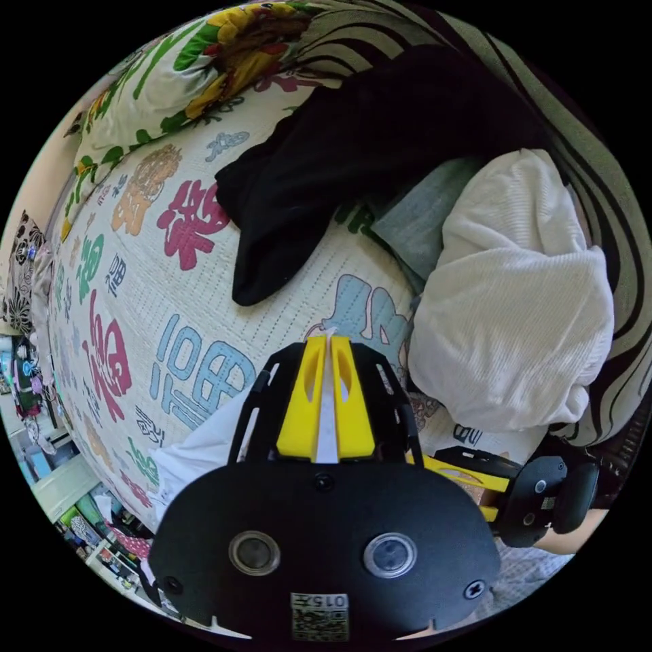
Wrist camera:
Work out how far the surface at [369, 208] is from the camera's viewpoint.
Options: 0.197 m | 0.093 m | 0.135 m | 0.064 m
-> 0.197 m
